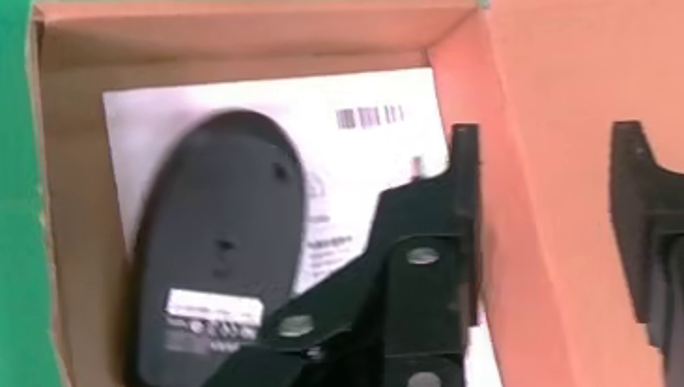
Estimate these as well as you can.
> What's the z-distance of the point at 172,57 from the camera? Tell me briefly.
It's 0.338 m away.
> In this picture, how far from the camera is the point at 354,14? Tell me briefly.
0.332 m or so.
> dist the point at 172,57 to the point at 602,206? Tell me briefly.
Roughly 0.186 m in a straight line.
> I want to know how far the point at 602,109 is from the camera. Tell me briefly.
Approximately 0.348 m.
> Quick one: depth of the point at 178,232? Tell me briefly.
0.317 m or so.
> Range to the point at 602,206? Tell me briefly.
Maybe 0.336 m.
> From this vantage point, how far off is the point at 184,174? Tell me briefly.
The point at 184,174 sits about 0.322 m away.
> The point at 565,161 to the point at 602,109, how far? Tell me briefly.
It's about 0.034 m.
